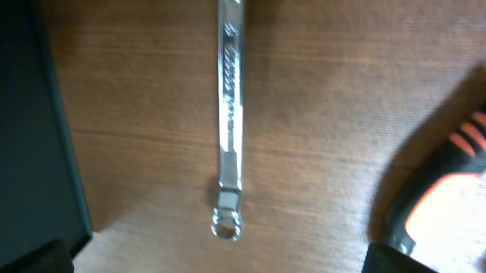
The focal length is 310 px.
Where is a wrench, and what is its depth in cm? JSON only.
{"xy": [227, 222], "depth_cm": 17.1}
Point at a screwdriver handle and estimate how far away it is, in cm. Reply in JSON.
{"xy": [483, 141], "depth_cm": 10.6}
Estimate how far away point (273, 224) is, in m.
0.163
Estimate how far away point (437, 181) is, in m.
0.116
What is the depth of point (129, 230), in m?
0.195
